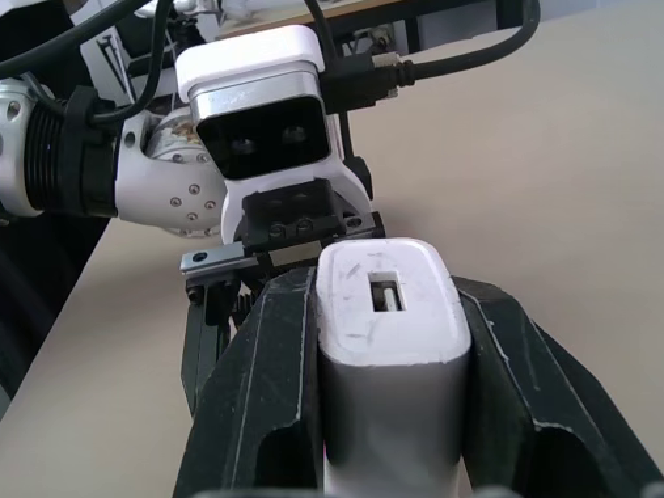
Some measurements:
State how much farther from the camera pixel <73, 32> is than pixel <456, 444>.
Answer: roughly 9.9 centimetres
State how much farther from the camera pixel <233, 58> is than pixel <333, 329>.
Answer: roughly 9.0 centimetres
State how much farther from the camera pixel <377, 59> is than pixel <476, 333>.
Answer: roughly 11.0 centimetres
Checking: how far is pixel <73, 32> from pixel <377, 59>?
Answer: roughly 10.7 centimetres
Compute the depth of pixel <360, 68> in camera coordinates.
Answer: roughly 18.3 centimetres
